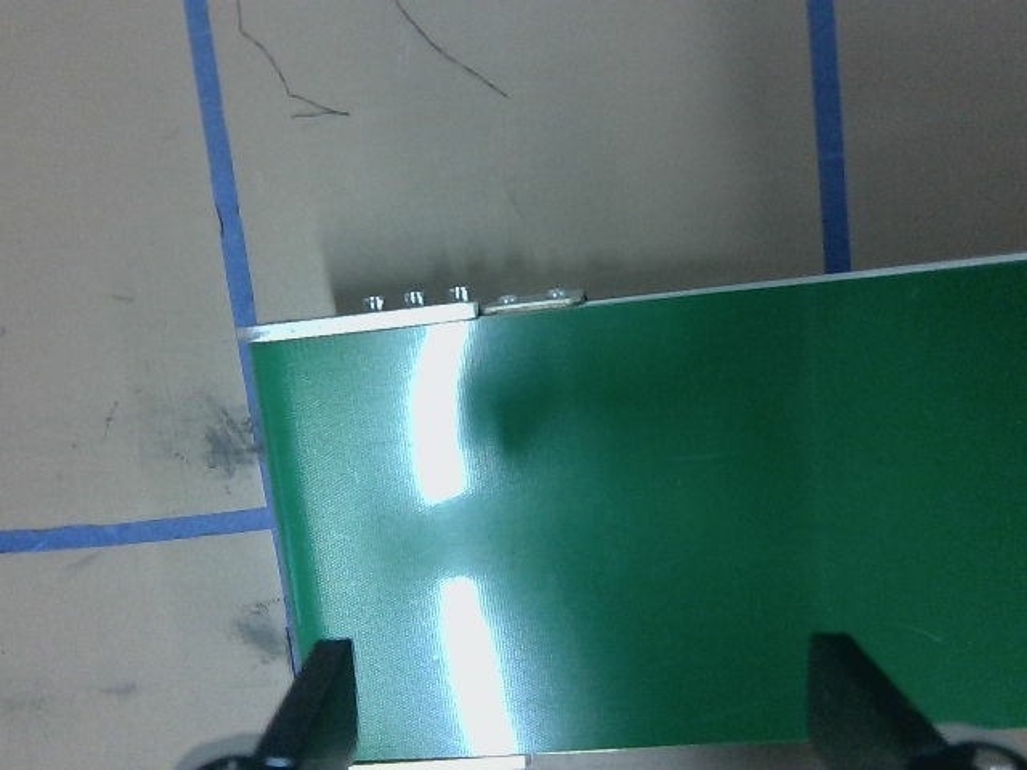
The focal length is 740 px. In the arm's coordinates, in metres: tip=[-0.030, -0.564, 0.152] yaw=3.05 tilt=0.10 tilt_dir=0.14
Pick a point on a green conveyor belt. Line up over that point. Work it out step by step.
Green conveyor belt: at (580, 525)
Going straight down, the gripper lands at: (581, 528)
Error right in the picture ~ 0.000 m
Error up in the picture ~ 0.001 m
Picture right, in the arm's axes = (cos(yaw), sin(yaw)) = (cos(3.05), sin(3.05)) = (-0.996, 0.091)
Picture up, in the arm's axes = (-sin(yaw), cos(yaw)) = (-0.091, -0.996)
Move = error right * picture right + error up * picture up = 0.000 * (-0.996, 0.091) + 0.001 * (-0.091, -0.996) = (0.000, -0.001) m
New position = tip + move = (-0.030, -0.564) + (0.000, -0.001) = (-0.030, -0.565) m
Distance to move = sqrt(0.000**2 + (-0.001)**2) = 0.001 m
Lined up already (within 0.02 m)? 0.001 < 0.02, so yes
